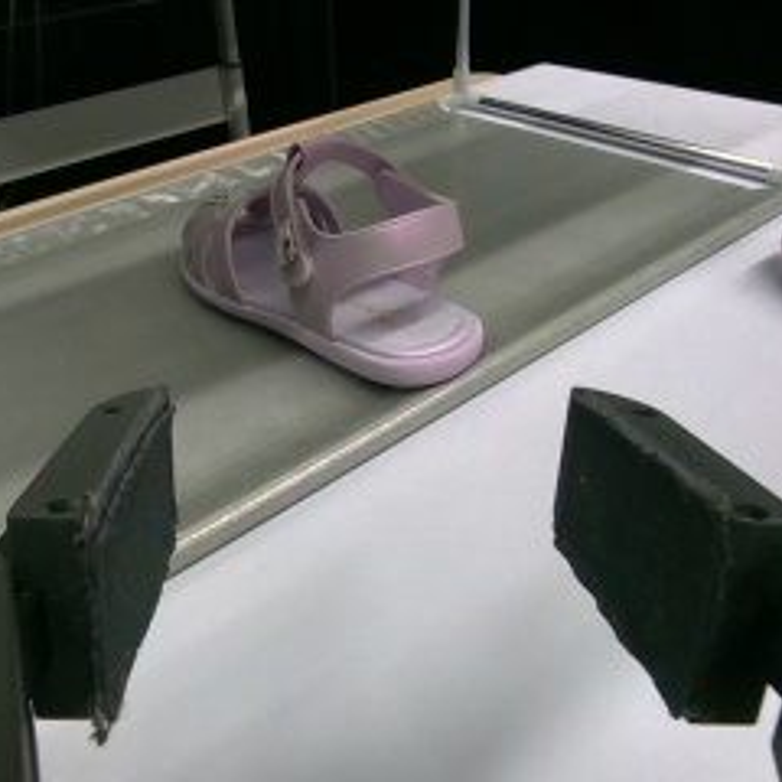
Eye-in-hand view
Determine whether the pink sandal at (317, 281) is wider than 140 millimeters. (Y/N)
Answer:
N
Along its longest axis, how long is the pink sandal at (317, 281)?
Answer:
Approximately 113 millimeters.
What is the depth value of the pink sandal at (317, 281)?
Answer:
Roughly 254 millimeters.
